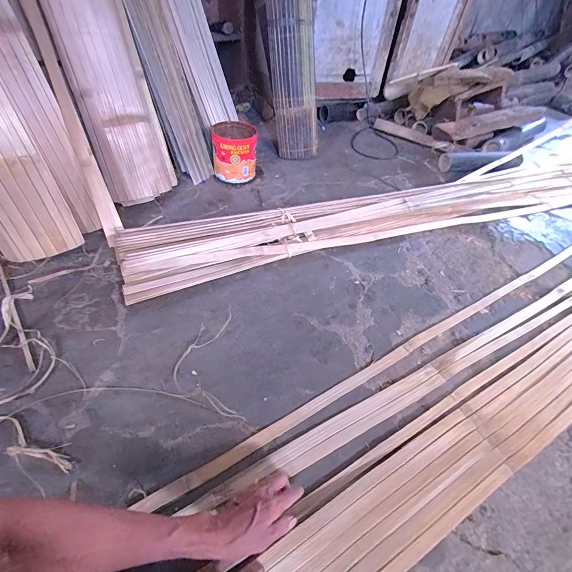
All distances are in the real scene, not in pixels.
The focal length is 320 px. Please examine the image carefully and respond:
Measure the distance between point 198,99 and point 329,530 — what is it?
1.24 meters

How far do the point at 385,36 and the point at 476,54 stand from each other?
837 mm

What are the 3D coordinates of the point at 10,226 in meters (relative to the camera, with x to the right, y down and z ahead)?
(-0.674, -0.147, 0.779)

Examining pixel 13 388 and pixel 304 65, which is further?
pixel 304 65

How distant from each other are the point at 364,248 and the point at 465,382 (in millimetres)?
445

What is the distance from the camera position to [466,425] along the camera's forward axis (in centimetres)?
62.6

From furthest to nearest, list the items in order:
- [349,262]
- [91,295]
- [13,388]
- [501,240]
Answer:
1. [501,240]
2. [349,262]
3. [91,295]
4. [13,388]

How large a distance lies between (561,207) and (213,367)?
1392 mm

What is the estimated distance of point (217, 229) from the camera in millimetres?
859

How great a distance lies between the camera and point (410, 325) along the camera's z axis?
78.9 cm

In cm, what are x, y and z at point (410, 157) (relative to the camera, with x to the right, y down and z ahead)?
(54.1, -55.9, 138.5)

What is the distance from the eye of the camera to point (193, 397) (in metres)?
0.62

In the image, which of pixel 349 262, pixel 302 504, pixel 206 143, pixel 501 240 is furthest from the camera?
pixel 206 143

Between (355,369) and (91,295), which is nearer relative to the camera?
(355,369)

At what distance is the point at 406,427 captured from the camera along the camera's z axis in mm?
613

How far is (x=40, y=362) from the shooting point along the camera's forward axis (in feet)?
2.10

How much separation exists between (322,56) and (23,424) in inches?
62.28

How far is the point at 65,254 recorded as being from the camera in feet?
2.67

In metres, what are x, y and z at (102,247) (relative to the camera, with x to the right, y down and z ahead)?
(-0.497, -0.104, 0.862)

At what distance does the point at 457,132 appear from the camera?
53.37 inches

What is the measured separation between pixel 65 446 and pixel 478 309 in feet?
3.12

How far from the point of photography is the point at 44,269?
79.7 cm
